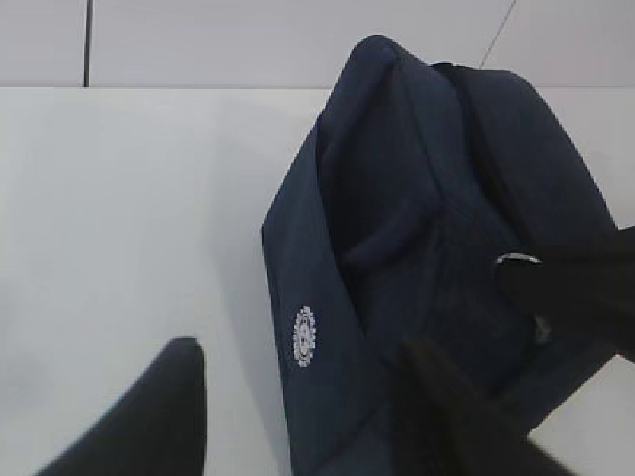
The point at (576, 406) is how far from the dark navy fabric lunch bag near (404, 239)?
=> roughly 24.9cm
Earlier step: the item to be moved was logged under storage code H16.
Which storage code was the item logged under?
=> The item was logged under storage code H16.
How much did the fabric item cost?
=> The photo doesn't show a price, so I can't tell what it cost.
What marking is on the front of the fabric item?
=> It has a small, light-coloured, round emblem with a scalloped edge.
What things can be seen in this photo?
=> A dark fabric bag on a pale surface, with dark gripper parts at the edges of the view.
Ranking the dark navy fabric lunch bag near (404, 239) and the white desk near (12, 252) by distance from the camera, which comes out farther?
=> the white desk
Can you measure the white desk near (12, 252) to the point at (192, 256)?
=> roughly 11.6cm
